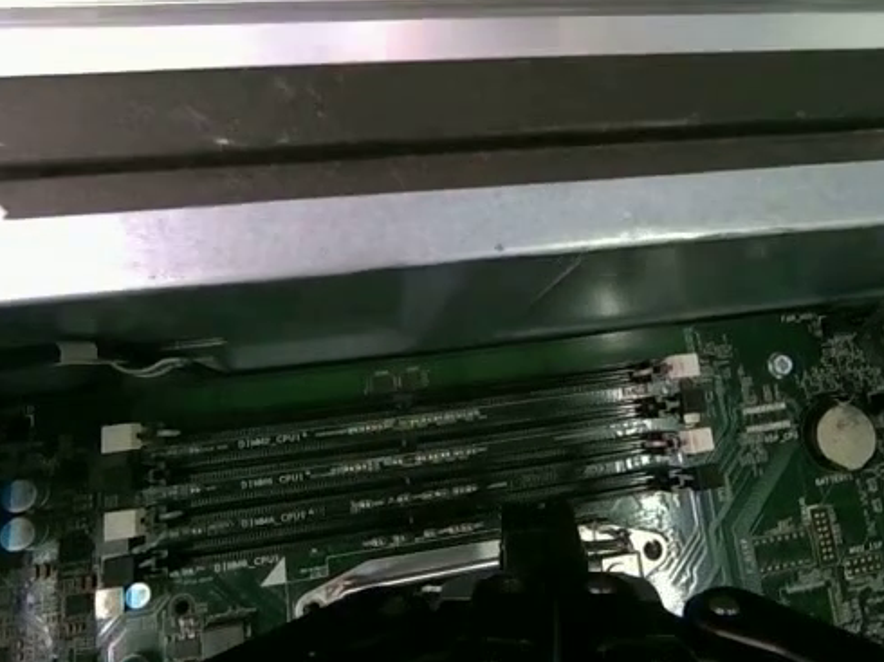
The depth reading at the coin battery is 9 in.
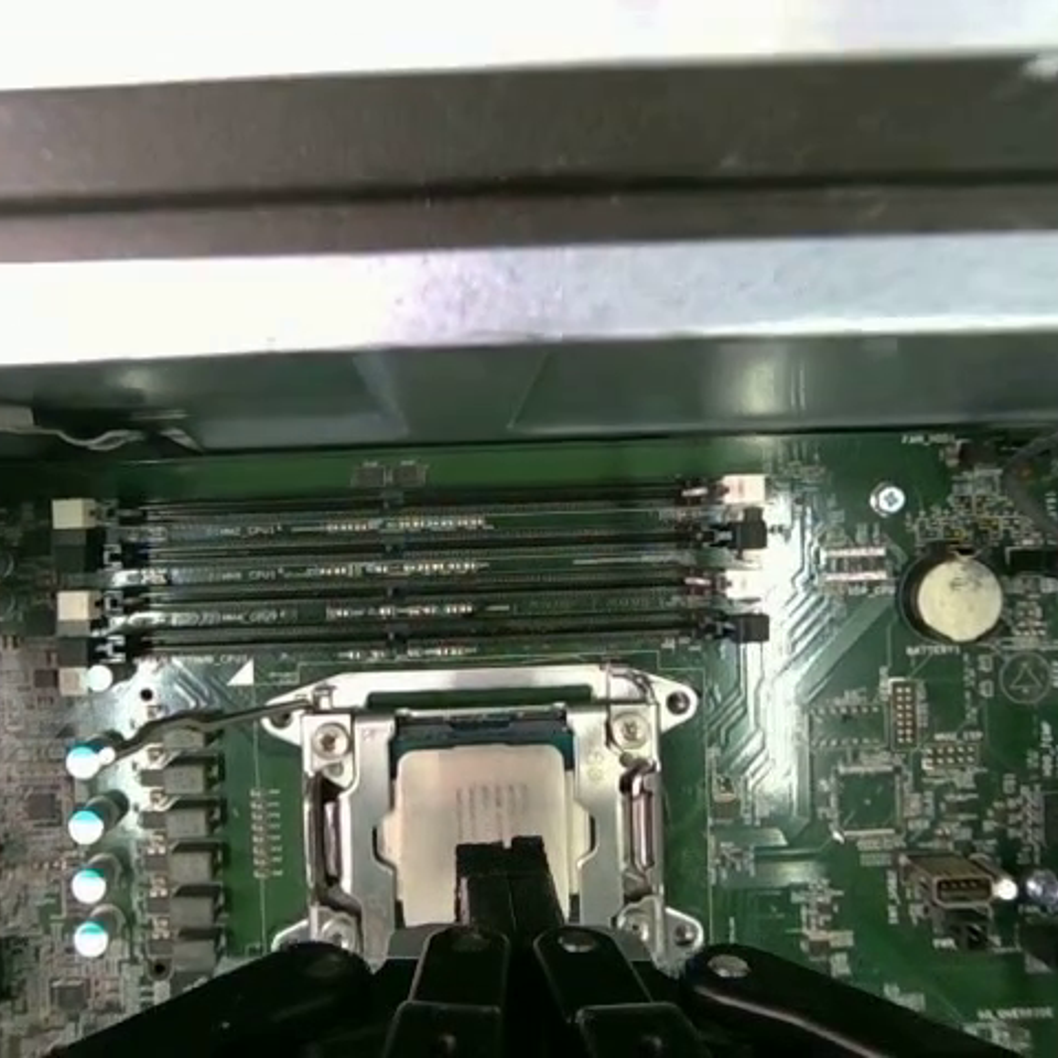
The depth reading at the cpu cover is 8 in.
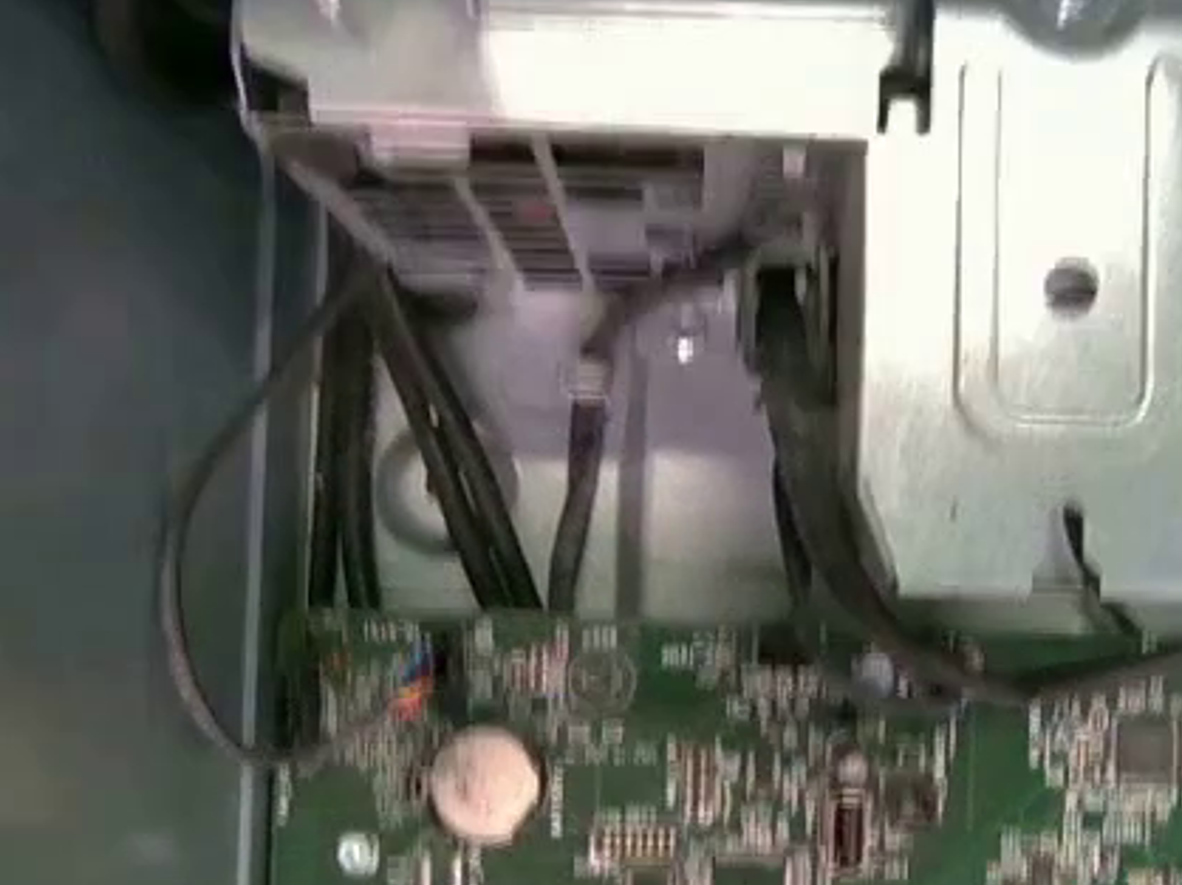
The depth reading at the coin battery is 8 in.
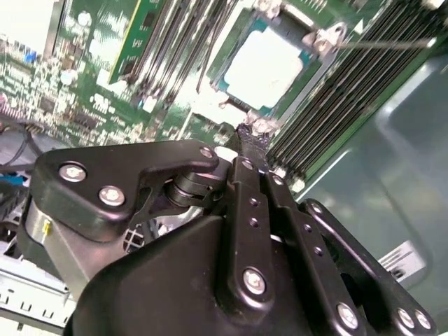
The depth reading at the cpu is 7 in.
